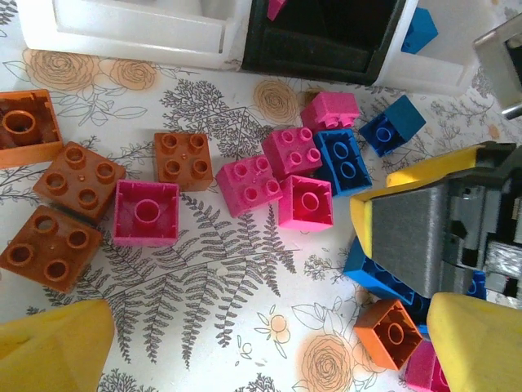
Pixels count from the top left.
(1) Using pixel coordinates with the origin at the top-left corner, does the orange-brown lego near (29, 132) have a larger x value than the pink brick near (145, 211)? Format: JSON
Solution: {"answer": "no"}
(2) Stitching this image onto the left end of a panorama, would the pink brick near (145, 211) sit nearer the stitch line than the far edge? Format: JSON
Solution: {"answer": "no"}
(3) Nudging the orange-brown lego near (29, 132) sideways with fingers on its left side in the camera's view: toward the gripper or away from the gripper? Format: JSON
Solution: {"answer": "toward the gripper"}
